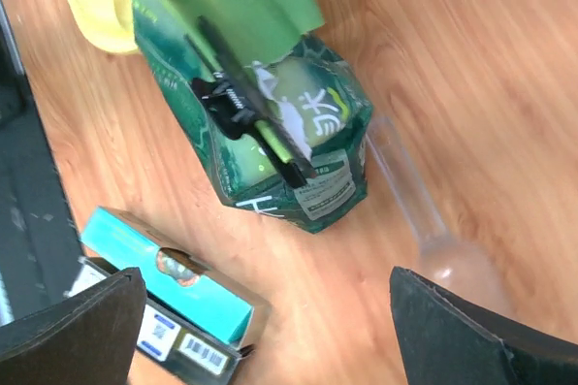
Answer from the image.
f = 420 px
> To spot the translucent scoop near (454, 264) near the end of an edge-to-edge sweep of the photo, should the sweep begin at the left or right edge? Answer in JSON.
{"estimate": "left"}
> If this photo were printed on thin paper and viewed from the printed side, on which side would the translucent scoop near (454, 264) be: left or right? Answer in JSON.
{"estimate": "right"}
